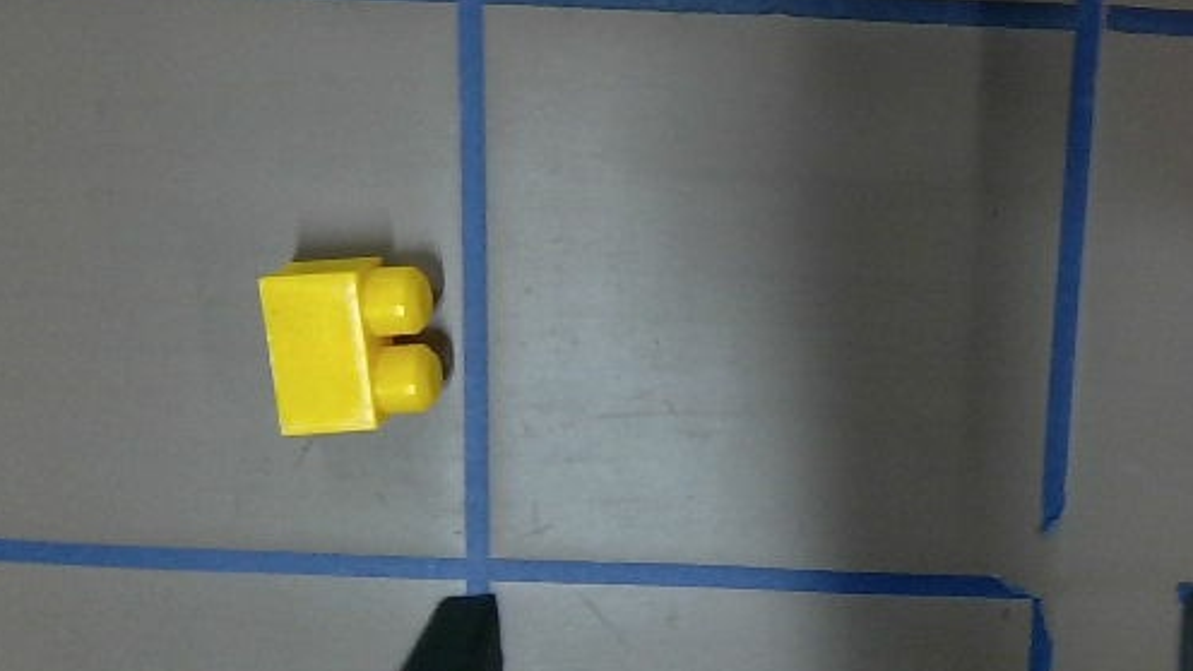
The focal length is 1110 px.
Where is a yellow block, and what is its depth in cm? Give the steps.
Location: (335, 313)
Endpoints: (341, 261), (363, 428)
Apparent span = √((363 - 341)² + (428 - 261)²) = 168 px
True span ≈ 6.5 cm
Depth = focal length × true span / apparent span = 1110 × 6.5 / 168 = 42.9 cm
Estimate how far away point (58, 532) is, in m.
0.47
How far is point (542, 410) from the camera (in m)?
0.46
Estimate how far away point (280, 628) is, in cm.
47.7
